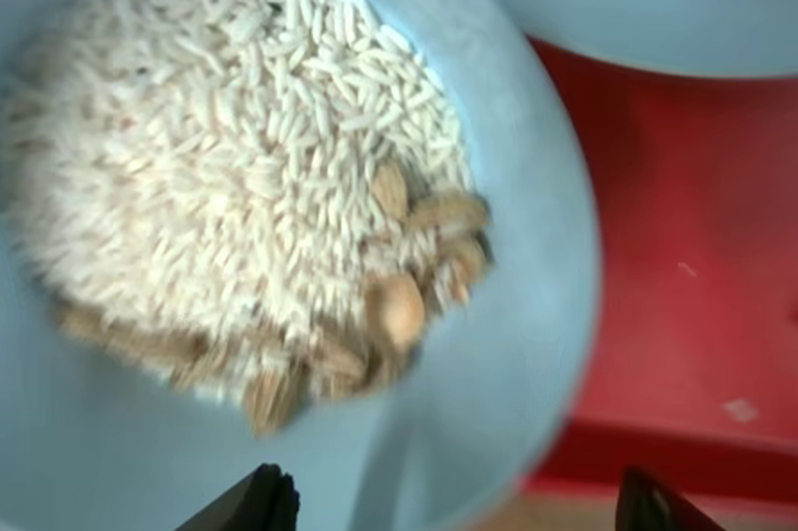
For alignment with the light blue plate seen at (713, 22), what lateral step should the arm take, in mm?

Right 50 mm

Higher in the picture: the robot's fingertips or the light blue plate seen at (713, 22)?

The light blue plate seen at (713, 22)

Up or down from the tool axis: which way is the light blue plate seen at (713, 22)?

Up

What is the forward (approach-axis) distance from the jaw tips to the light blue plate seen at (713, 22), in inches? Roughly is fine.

2 in

